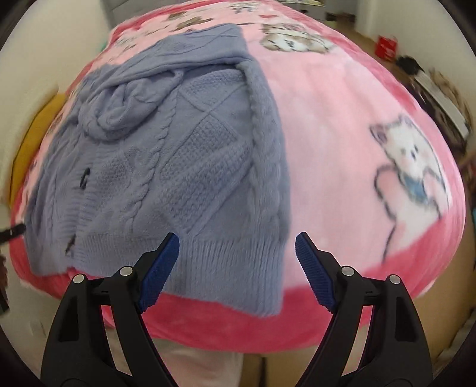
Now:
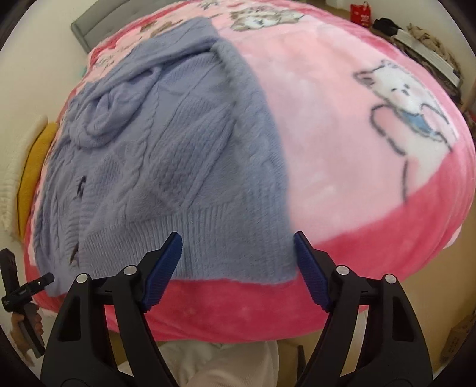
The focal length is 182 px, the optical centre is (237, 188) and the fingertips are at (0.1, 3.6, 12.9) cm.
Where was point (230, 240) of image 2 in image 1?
[230, 274]
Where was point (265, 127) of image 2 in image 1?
[280, 179]
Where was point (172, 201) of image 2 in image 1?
[180, 227]
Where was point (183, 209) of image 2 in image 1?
[189, 236]
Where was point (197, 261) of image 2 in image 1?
[197, 284]
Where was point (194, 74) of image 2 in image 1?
[217, 90]
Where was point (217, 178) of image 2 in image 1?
[226, 215]
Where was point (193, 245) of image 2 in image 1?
[195, 270]
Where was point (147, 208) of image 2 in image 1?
[155, 228]
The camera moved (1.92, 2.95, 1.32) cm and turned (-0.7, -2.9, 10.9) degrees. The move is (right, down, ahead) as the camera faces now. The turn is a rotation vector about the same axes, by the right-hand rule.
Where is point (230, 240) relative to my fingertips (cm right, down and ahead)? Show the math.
Match in image 1: (230, 274)
Lens distortion: too large to triangulate
Depth by eye ≈ 13.2 cm
Right of the camera = (x − centre x) × depth / focal length = (230 − 237) × 13.2 / 182 = -0.5 cm
Down from the camera = (y − centre y) × depth / focal length = (240 − 188) × 13.2 / 182 = 3.8 cm
Offset = (right, down, depth) − fingertips = (-0.5, 3.8, 13.2) − (0.1, 3.6, 12.9) = (-0.6, 0.2, 0.3) cm
Would closing now pinch that exact spot? yes
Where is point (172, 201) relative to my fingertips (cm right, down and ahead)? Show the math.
Match in image 1: (180, 227)
Lens distortion: small
Corrected for the turn = (180, 227) rotated by (0.7, 2.9, -10.9) degrees = (198, 233)
Shift in y = 233 − 201 = 32 px
Pixels from centre = 233 − 188 = 45 px
Depth = (focal length × move down − pixels from centre × move ahead) / shift = (182 × 2.95 − 45 × 1.32) / 32 = (536.9 − 59.4) / 32 = 477.5 / 32 = 14.9 cm
Right of the camera ≈ -5.6 cm
Down from the camera ≈ 1.1 cm
Offset = (right, down, depth) − fingertips = (-5.6, 1.1, 14.9) − (0.1, 3.6, 12.9) = (-5.7, -2.5, 2.0) cm
Would closing now pinch that exact spot? no
